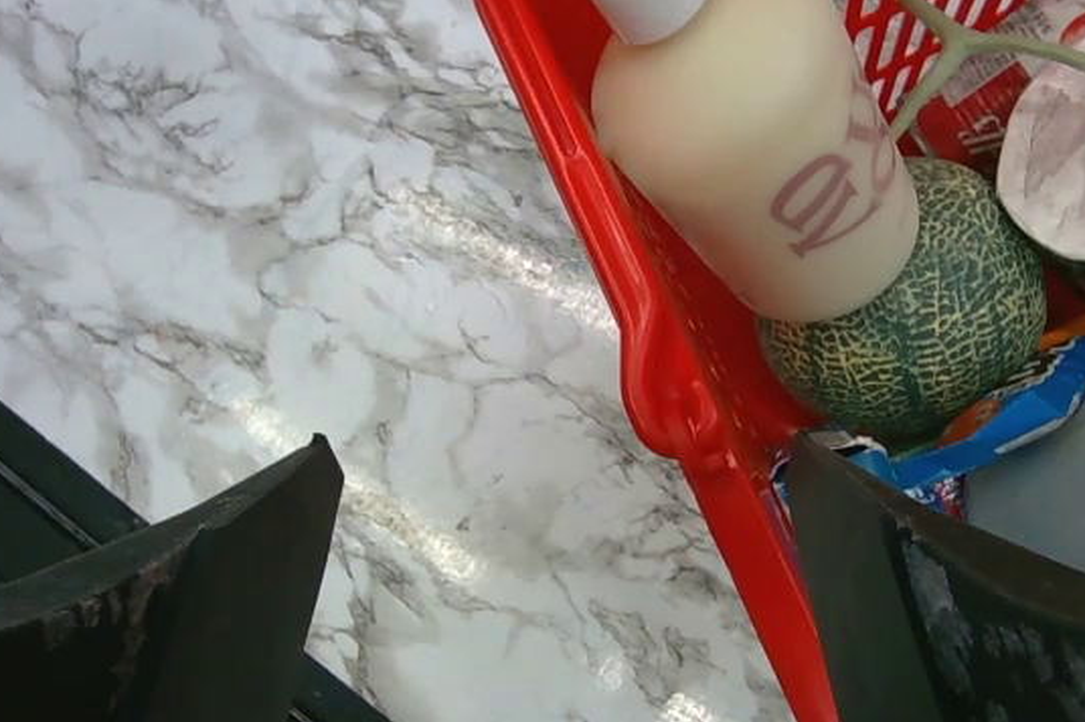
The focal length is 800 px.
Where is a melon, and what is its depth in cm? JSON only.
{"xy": [895, 367], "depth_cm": 30.3}
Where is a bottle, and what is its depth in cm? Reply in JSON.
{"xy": [737, 114], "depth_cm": 20.9}
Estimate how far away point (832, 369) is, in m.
0.313
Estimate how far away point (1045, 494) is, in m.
0.282
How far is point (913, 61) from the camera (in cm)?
36.0
